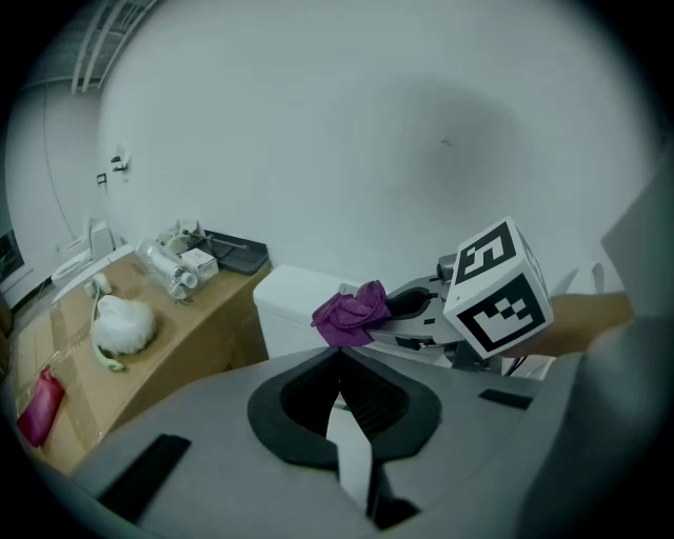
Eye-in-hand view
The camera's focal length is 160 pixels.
If I'm looking through this camera, how far away is the point at (368, 321)? About 19.2 centimeters
does the camera sit more than 10 centimeters from the point at (376, 124) Yes
please estimate depth for the point at (259, 356) About 54.2 centimeters
How far away from the viewer does the point at (211, 228) sit? About 49.2 centimeters
what is distance of the point at (418, 134) to the camera About 25.8 centimeters
the depth at the point at (257, 176)? About 37.6 centimeters
